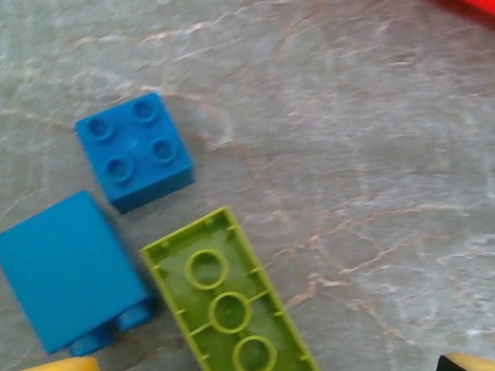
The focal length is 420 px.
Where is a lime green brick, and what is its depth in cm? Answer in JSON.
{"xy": [251, 352], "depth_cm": 13.5}
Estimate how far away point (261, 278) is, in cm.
13.6
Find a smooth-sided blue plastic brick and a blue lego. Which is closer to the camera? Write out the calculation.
Smooth-sided blue plastic brick: pixel (132, 141), depth ≈ 14.3 cm
Blue lego: pixel (68, 270), depth ≈ 12.0 cm
Compare the depths: 12.0 < 14.3
Answer: blue lego
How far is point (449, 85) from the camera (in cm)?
18.5
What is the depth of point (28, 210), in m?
0.153
